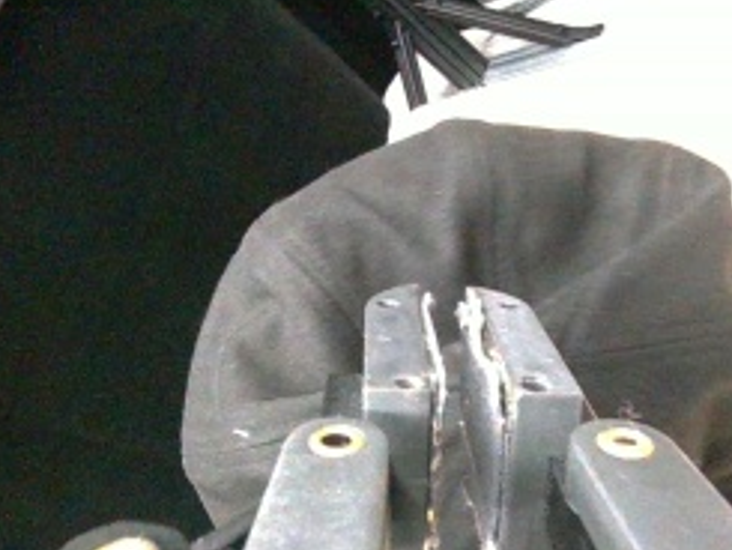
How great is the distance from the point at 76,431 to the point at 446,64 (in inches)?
48.59

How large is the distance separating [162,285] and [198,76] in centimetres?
44.3

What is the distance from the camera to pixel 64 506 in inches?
46.25

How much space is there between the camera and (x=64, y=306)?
1.18 m

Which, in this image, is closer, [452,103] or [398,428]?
[398,428]

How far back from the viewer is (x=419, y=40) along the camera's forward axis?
1.66 metres

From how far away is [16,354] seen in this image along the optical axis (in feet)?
3.71

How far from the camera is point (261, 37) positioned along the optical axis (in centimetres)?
148.1

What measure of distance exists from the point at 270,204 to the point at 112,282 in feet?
1.30

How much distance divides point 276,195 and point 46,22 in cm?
55.3

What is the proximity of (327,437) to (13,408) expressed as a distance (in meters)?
1.23

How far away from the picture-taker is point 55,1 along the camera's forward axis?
1178 millimetres

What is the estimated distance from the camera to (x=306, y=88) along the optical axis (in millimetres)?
1569

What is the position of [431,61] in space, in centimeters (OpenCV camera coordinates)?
(17.1, -55.2, 169.7)

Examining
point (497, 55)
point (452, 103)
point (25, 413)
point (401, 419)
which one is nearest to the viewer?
point (401, 419)

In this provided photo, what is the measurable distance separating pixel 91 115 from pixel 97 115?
0.038 feet

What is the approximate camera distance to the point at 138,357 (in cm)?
126.9

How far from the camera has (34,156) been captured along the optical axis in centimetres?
115.3

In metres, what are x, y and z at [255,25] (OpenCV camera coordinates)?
(-0.245, -0.553, 1.468)

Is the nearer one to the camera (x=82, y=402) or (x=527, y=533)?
(x=527, y=533)

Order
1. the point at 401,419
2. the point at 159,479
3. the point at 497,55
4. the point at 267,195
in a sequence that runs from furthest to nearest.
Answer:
the point at 497,55, the point at 267,195, the point at 159,479, the point at 401,419

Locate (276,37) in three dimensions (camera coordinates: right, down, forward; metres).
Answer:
(-0.204, -0.543, 1.512)

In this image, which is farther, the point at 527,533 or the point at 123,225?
the point at 123,225
